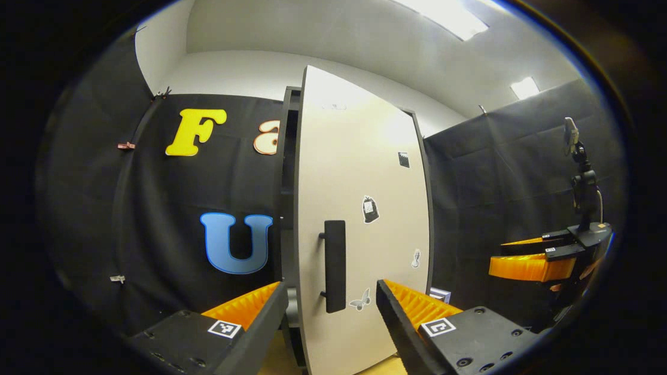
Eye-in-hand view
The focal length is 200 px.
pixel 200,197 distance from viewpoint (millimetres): 677
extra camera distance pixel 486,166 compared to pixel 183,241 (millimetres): 441
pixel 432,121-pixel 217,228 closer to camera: pixel 217,228
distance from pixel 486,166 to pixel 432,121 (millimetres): 918
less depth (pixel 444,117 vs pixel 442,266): pixel 442,266
